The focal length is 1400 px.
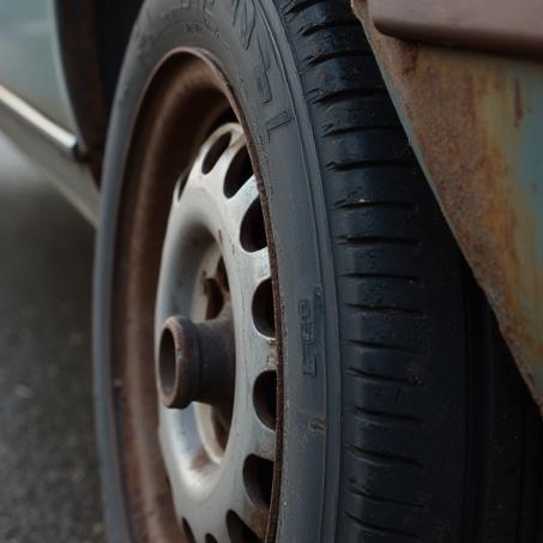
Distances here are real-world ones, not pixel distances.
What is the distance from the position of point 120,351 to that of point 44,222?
7.98 feet

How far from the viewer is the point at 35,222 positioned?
14.3ft

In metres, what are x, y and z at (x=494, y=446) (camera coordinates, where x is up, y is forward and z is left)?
(-0.16, 1.27, -0.20)

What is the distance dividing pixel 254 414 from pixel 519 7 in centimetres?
67

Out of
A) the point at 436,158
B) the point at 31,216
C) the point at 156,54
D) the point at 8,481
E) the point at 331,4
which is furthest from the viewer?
the point at 31,216

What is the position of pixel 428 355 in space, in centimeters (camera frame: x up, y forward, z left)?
(-7, 124, -14)

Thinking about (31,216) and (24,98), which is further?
(31,216)

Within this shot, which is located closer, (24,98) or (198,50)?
(198,50)

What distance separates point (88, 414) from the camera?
2.89 m

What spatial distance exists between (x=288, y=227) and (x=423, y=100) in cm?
23

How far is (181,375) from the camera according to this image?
161 cm

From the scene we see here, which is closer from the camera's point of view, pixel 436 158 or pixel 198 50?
pixel 436 158

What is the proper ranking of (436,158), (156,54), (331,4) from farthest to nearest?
(156,54), (331,4), (436,158)

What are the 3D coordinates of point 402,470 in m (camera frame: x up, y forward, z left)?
(-0.17, 1.24, -0.11)

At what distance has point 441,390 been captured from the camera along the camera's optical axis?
125cm

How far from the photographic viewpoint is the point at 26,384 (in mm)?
3044

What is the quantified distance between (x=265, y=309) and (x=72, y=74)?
0.83 meters

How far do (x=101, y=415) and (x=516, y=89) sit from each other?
1.12m

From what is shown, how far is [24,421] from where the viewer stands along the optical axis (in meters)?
2.85

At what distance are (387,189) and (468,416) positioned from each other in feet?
0.71

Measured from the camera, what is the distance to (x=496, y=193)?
1071 millimetres

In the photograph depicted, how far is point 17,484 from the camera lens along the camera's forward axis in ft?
8.38

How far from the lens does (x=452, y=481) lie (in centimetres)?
126
